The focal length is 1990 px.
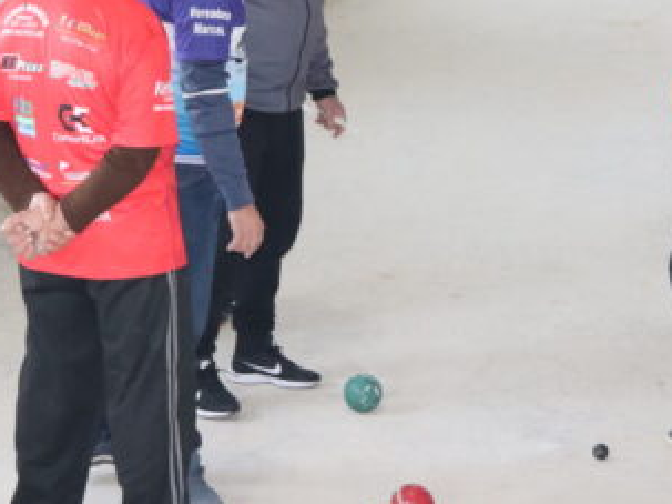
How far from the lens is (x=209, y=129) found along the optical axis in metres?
4.55

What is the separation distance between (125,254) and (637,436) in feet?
5.71

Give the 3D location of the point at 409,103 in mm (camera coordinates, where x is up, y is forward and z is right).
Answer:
(673, 9015, 332)

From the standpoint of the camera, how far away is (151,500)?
431cm

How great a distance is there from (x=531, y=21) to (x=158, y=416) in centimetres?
707

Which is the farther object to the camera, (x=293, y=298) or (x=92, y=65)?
(x=293, y=298)

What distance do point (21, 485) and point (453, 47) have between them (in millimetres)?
6207

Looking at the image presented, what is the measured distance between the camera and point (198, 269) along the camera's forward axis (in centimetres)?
490

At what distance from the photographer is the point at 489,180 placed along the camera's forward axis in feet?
25.4

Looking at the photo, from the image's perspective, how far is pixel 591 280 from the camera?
21.4 ft

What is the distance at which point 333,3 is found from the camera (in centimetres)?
1150

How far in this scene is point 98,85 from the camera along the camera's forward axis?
396cm

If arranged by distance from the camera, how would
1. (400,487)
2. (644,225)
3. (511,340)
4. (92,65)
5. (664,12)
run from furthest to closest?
1. (664,12)
2. (644,225)
3. (511,340)
4. (400,487)
5. (92,65)

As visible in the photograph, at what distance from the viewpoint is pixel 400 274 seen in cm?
661

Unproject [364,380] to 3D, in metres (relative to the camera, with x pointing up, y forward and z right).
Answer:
(-0.35, 5.39, 0.08)

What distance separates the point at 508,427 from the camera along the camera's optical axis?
5303mm

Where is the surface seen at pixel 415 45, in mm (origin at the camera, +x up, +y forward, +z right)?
(1072, 10334, 415)

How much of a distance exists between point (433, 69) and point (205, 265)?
16.3 ft

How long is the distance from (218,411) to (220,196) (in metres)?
0.66

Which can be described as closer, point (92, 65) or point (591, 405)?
point (92, 65)

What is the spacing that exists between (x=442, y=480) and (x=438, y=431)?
332mm

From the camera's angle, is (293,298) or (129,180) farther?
(293,298)

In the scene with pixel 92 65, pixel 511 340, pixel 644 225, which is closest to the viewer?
pixel 92 65
